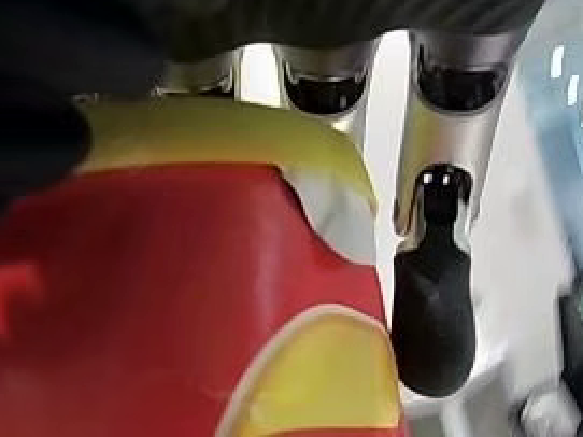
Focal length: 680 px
Input: camera to the point at (201, 162) distance pls
Roughly is fine. Tell me briefly.
Output: Depth: 8 cm.
Input: camera to the point at (259, 336) distance pls
Roughly is fine. Tell me briefly.
Output: Depth: 8 cm.
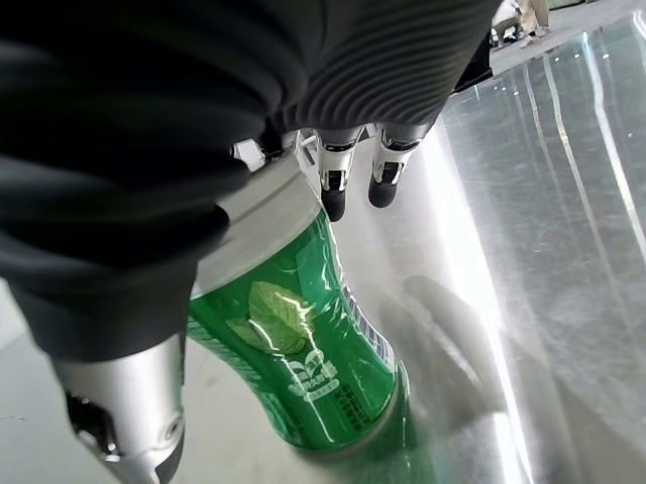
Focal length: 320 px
Input: camera to the point at (353, 92) distance pls
Roughly is fine. Tell me briefly.
Output: Depth: 8 cm.
Input: camera to the point at (162, 388) distance pls
Roughly is fine. Tell me briefly.
Output: Depth: 7 cm.
